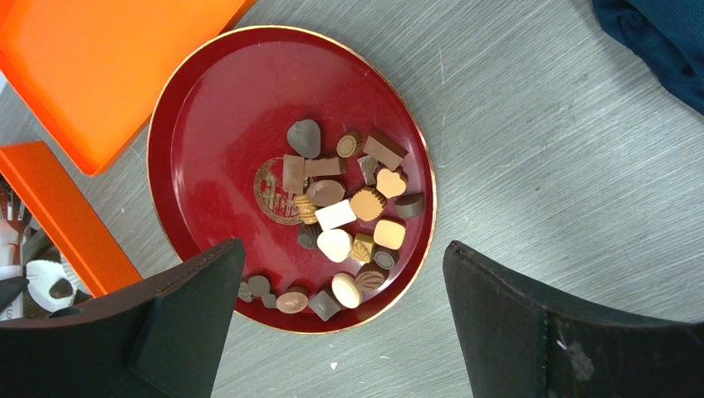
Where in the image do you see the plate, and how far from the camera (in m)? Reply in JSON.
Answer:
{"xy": [207, 108], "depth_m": 0.363}

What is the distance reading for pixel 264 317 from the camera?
0.400 m

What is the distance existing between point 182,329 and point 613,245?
324 mm

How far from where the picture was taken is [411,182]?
1.038 ft

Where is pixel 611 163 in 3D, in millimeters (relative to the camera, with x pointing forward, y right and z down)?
(273, 202, -30)

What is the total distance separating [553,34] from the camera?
0.260 metres

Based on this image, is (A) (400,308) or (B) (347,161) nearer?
(B) (347,161)

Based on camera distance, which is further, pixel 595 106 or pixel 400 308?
pixel 400 308

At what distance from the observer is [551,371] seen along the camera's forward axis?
71 mm

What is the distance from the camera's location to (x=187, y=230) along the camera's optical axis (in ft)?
1.360

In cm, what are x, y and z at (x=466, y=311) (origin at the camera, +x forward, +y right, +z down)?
(12.0, 4.0, 3.6)

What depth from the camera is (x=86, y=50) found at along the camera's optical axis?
38.8 centimetres

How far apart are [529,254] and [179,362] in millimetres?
298

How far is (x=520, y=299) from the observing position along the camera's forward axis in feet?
0.276

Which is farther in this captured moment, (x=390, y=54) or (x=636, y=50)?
(x=390, y=54)

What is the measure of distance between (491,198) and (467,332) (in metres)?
0.211

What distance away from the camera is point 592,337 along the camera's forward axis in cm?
5.9

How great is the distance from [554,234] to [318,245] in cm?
21.0
